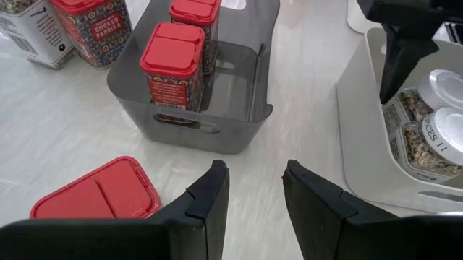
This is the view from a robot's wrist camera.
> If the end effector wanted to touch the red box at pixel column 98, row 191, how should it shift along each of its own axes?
left by 9.9 centimeters / down by 3.4 centimeters / forward by 3.3 centimeters
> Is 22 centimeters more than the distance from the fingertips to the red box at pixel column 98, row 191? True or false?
true
